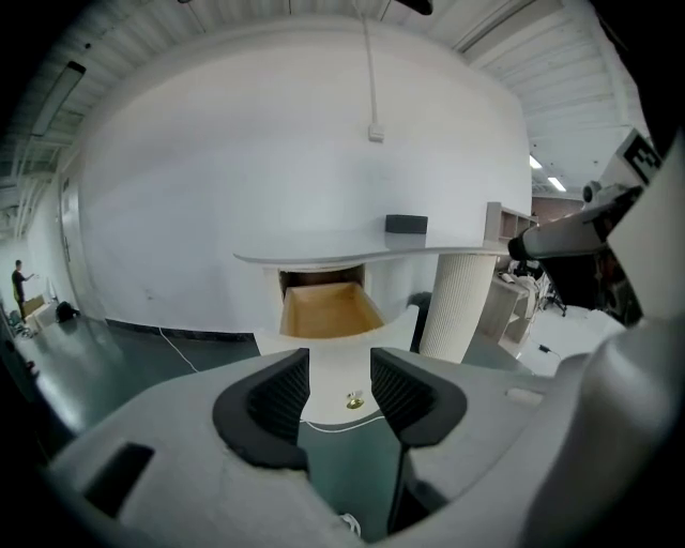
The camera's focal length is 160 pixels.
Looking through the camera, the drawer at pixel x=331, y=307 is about 52.2 cm away.
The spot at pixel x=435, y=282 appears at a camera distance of 81.4 cm.
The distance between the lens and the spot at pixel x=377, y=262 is 101.4 cm.
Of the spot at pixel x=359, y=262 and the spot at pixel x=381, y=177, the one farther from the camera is the spot at pixel x=381, y=177.
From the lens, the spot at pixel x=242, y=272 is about 88.5 cm away.
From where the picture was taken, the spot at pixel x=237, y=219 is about 79.3 cm away.
